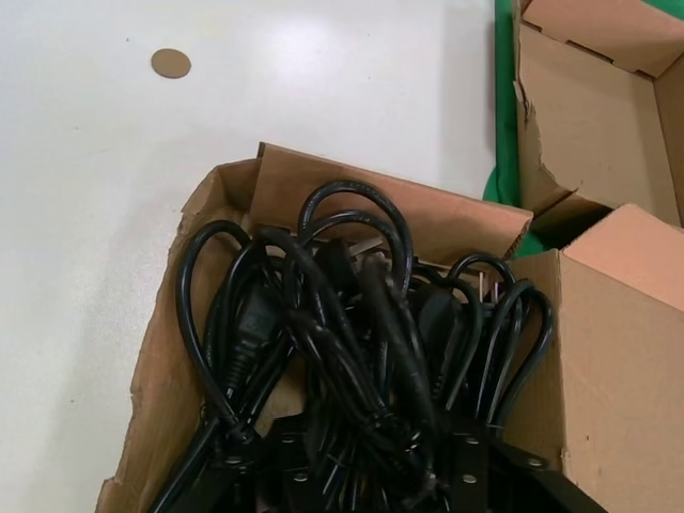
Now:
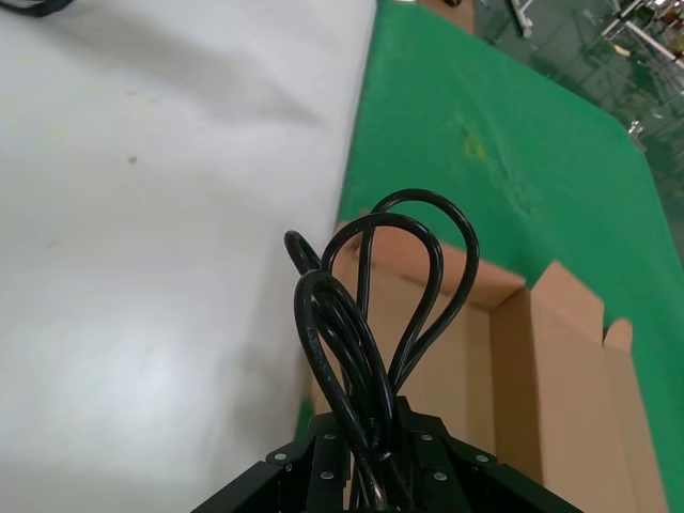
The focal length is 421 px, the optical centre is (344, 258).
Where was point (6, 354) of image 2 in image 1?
[256, 76]
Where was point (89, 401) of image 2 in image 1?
[327, 116]
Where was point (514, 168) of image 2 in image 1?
out of view
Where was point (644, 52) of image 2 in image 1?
out of view
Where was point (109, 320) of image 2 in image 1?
[326, 58]
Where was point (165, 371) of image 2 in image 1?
[380, 100]
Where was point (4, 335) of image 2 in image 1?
[251, 62]
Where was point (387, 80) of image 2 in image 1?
out of view
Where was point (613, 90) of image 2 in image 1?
out of view
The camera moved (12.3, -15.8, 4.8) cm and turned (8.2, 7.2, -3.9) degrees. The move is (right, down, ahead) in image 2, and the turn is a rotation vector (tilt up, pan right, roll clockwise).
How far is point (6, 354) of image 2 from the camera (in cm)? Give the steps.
Match in image 1: (256, 76)
Lens distortion: small
Corrected for the turn = (256, 76) rotated by (-8.2, -7.2, 3.9) degrees = (216, 132)
Disparity in y = 132 − 354 = -222 px
Pixels from centre = 132 − 258 = -126 px
Depth = (focal length × move down − pixels from centre × move ahead) ÷ disparity = (421 × (-15.8) − (-126) × 4.8) ÷ (-222) = (-6651.8 − (-604.8)) ÷ (-222) = -6047 ÷ (-222) = 27.2 cm
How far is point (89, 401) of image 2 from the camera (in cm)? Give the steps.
Match in image 1: (327, 116)
Lens distortion: small
Corrected for the turn = (327, 116) rotated by (-8.2, -7.2, 3.9) degrees = (283, 177)
Disparity in y = 177 − 401 = -224 px
Pixels from centre = 177 − 258 = -81 px
Depth = (focal length × move down − pixels from centre × move ahead) ÷ disparity = (421 × (-15.8) − (-81) × 4.8) ÷ (-224) = (-6651.8 − (-388.8)) ÷ (-224) = -6263 ÷ (-224) = 28.0 cm
